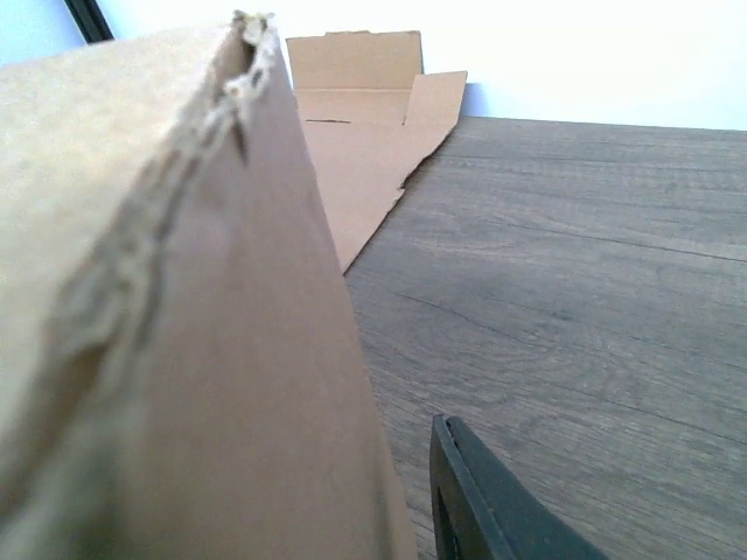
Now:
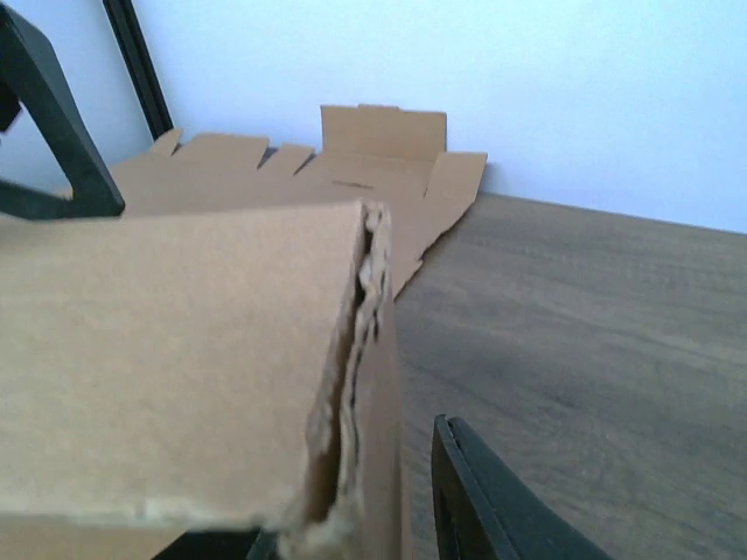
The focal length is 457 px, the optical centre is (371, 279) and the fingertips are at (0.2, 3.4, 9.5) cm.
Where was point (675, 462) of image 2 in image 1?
[681, 365]
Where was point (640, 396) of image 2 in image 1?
[642, 302]
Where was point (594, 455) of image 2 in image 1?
[595, 366]
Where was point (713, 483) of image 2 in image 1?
[722, 382]
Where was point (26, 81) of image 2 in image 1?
out of view
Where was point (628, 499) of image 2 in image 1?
[633, 407]
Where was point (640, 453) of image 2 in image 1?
[643, 359]
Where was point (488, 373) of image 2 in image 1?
[479, 295]
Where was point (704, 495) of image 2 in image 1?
[713, 395]
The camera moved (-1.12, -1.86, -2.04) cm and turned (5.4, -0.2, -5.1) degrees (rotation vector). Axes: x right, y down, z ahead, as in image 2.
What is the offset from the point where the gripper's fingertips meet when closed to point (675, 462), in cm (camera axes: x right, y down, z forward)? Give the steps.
Match in image 1: (681, 365)
Lens distortion: small
Without the rotation = (681, 365) rotated by (-5.4, 0.2, 5.1) degrees = (680, 439)
Disparity in y = 439 - 462 = -23 px
Pixels from centre = 439 - 279 = 160 px
Depth = (focal length × move down - pixels from centre × move ahead) / disparity = (457 × (-1.86) - 160 × (-2.04)) / (-23) = (-850.02 - (-326.4)) / (-23) = -523.62 / (-23) = 22.8 cm
Right of the camera ≈ 15.4 cm
Down from the camera ≈ 9.3 cm
From the fingertips = (right, down, depth) - fingertips = (15.4, 9.3, 22.8) - (0.2, 3.4, 9.5) = (15.2, 5.9, 13.3) cm
Would the fingertips close on that exact spot? no
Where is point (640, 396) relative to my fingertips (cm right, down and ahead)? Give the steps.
Match in image 1: (642, 302)
Lens distortion: small
Without the rotation = (642, 302) rotated by (-5.4, 0.2, 5.1) degrees = (642, 370)
Disparity in y = 370 - 396 = -26 px
Pixels from centre = 370 - 279 = 91 px
Depth = (focal length × move down - pixels from centre × move ahead) / disparity = (457 × (-1.86) - 91 × (-2.04)) / (-26) = (-850.02 - (-185.64)) / (-26) = -664.38 / (-26) = 25.6 cm
Right of the camera ≈ 15.3 cm
Down from the camera ≈ 6.6 cm
From the fingertips = (right, down, depth) - fingertips = (15.3, 6.6, 25.6) - (0.2, 3.4, 9.5) = (15.1, 3.2, 16.1) cm
Would the fingertips close on that exact spot? no
